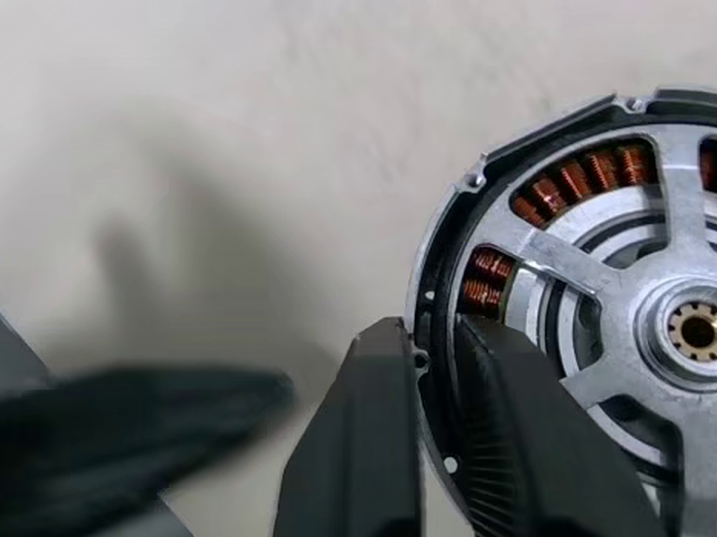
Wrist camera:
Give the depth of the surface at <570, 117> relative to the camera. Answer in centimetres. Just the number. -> 10.7
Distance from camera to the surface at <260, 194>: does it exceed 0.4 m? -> No
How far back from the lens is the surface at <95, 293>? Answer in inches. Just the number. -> 7.7
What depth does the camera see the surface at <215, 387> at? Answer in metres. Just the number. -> 0.139
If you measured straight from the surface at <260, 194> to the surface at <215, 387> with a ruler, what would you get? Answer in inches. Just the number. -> 2.6
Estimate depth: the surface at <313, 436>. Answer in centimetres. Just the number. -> 6.8
